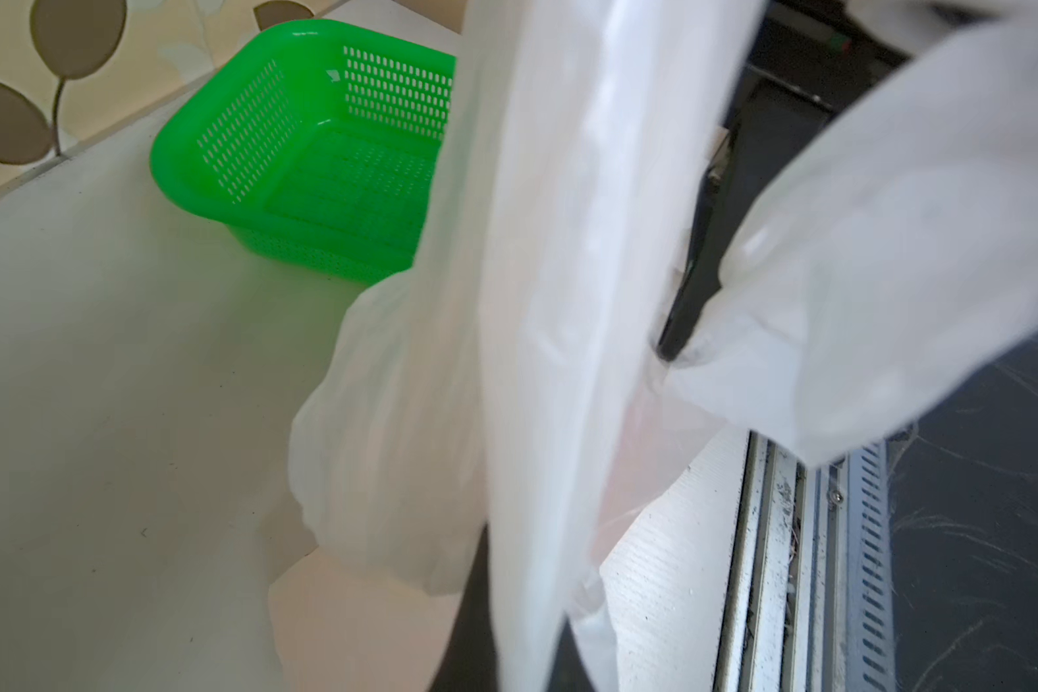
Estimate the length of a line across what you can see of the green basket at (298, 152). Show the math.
Physical size ≈ 24.4 cm
Edges: (268, 256), (332, 21)
Apparent size = √((332 − 268)² + (256 − 21)²) = 244 px
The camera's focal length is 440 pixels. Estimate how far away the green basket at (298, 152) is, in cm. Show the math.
Depth = focal length × physical size ÷ apparent size = 440 × 24.4 ÷ 244 = 44.0 cm
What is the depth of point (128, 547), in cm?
28.6
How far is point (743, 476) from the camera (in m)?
0.399
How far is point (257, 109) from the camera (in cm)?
42.3
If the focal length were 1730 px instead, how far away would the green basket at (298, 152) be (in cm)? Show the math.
Depth = focal length × physical size ÷ apparent size = 1730 × 24.4 ÷ 244 = 173.0 cm
